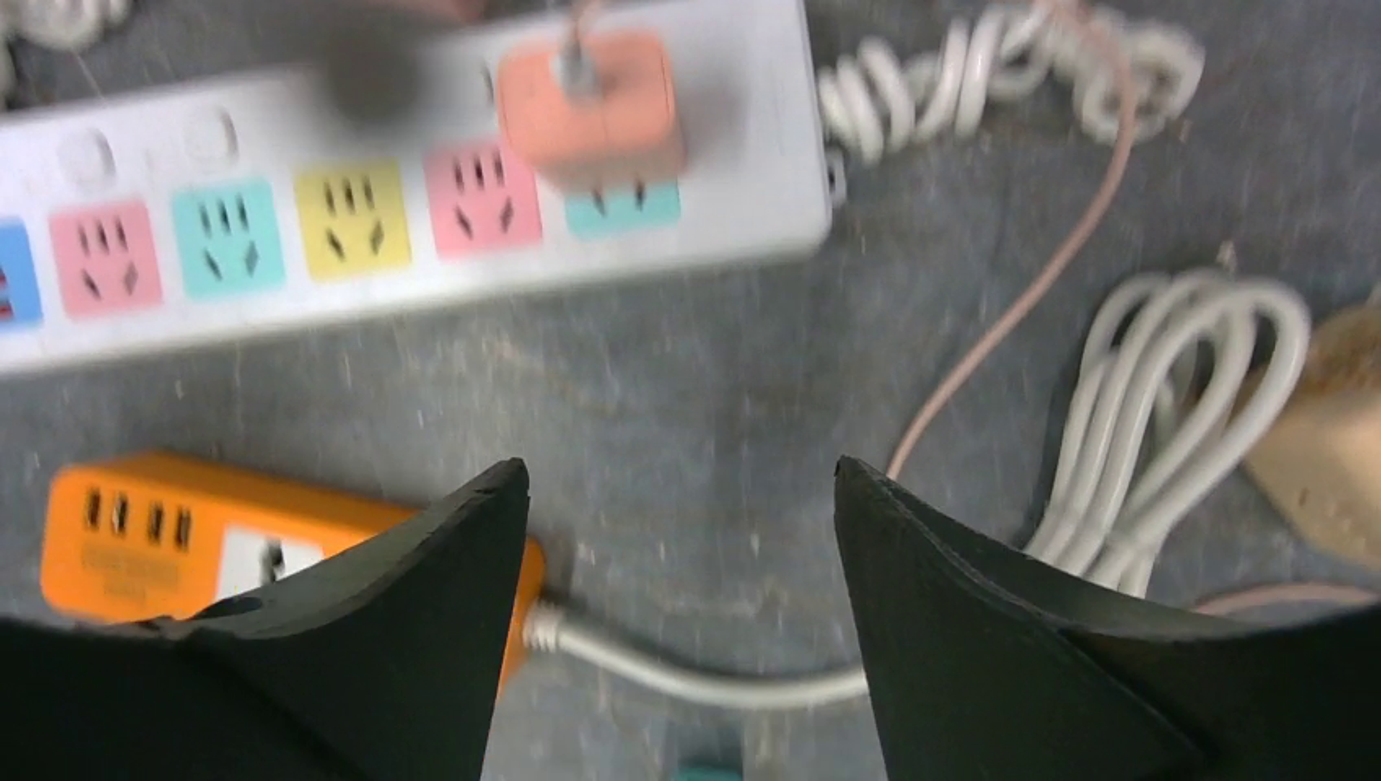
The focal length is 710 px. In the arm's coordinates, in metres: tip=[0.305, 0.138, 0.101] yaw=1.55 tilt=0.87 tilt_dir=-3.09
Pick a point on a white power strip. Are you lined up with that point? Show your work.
White power strip: at (217, 215)
Spot straight below the gripper: (705, 438)
Error right in the picture ≈ -0.152 m
Error up in the picture ≈ 0.071 m
Picture right, in the arm's axes = (cos(yaw), sin(yaw)) = (cos(1.55), sin(1.55)) = (0.021, 1.000)
Picture up, in the arm's axes = (-sin(yaw), cos(yaw)) = (-1.000, 0.021)
Move = error right × picture right + error up × picture up = -0.152 × (0.021, 1.000) + 0.071 × (-1.000, 0.021) = (-0.074, -0.151) m
Target = tip + move = (0.305, 0.138) + (-0.074, -0.151) = (0.231, -0.013) m
Length of the move = √((-0.074)² + (-0.151)²) = 0.168 m
Lined up (within 0.02 m)? 0.168 ≥ 0.02, so no
